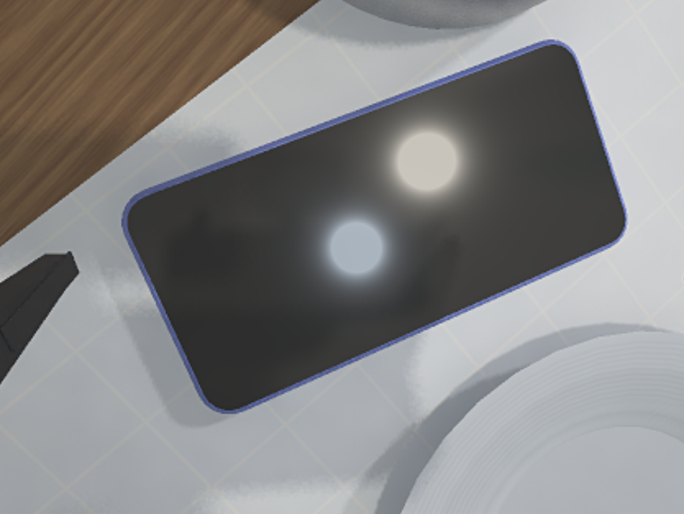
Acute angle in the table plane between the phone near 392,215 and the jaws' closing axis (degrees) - 22 deg
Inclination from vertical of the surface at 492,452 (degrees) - 79 deg
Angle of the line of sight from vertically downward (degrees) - 10 deg
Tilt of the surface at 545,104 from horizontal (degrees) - 0 deg
